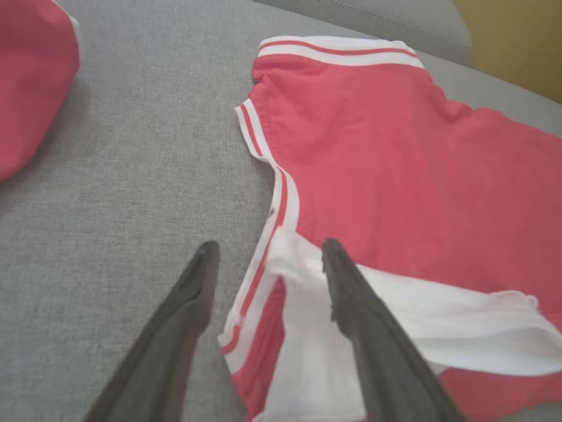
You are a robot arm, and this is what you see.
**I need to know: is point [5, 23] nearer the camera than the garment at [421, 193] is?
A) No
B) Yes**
B

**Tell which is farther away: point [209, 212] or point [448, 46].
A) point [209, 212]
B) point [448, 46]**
B

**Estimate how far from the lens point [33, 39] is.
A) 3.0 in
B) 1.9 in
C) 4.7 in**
C

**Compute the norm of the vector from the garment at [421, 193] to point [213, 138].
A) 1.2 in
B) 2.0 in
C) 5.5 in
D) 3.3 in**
C

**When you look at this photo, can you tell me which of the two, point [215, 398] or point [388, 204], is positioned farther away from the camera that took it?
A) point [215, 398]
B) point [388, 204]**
B

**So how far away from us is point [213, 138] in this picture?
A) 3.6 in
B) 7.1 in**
B

